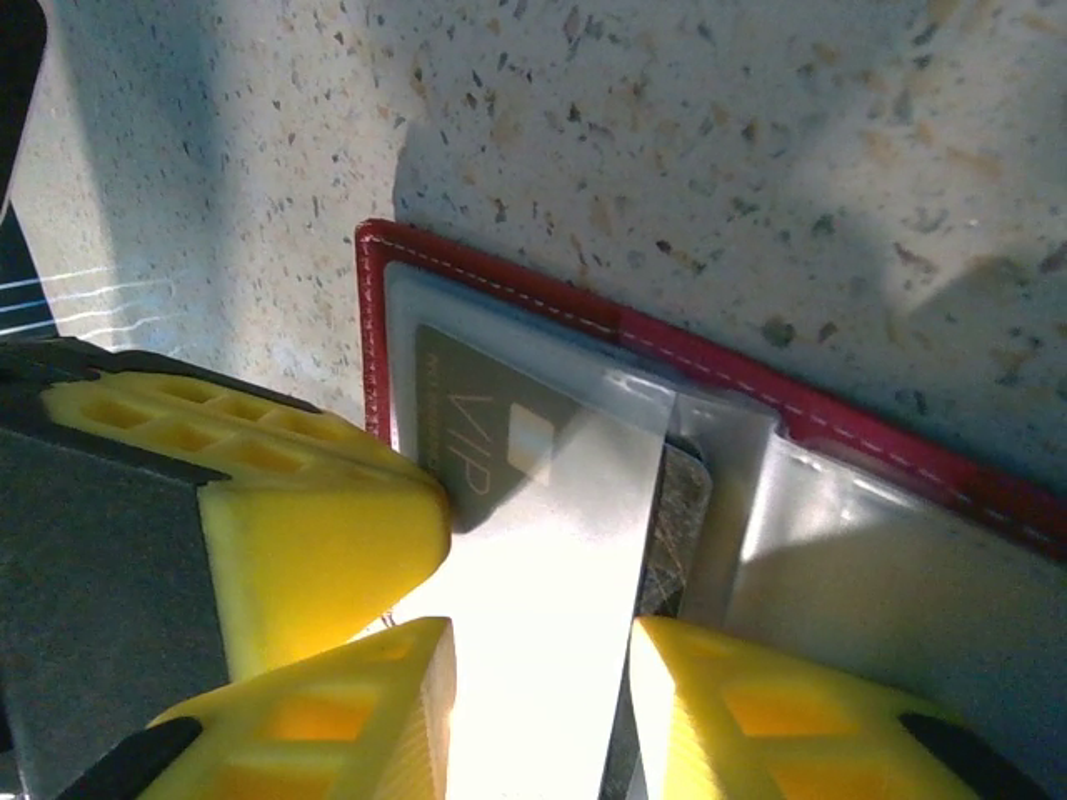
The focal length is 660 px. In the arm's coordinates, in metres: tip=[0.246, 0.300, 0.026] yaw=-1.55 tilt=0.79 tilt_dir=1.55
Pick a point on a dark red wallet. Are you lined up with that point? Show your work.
Dark red wallet: at (821, 420)
Going straight down, the gripper lands at: (589, 616)
Offset right in the image: about 0.026 m
Offset up in the image: about 0.040 m
Image right, in the arm's axes = (cos(yaw), sin(yaw)) = (cos(-1.55), sin(-1.55)) = (0.021, -1.000)
Image up, in the arm's axes = (-sin(yaw), cos(yaw)) = (1.000, 0.021)
Move = offset right * image right + offset up * image up = 0.026 * (0.021, -1.000) + 0.040 * (1.000, 0.021) = (0.041, -0.025) m
Target = tip + move = (0.246, 0.300) + (0.041, -0.025) = (0.287, 0.275) m
Length of the move = sqrt(0.041^2 + (-0.025)^2) = 0.048 m
Lined up (within 0.02 m)? 0.048 >= 0.02, so no
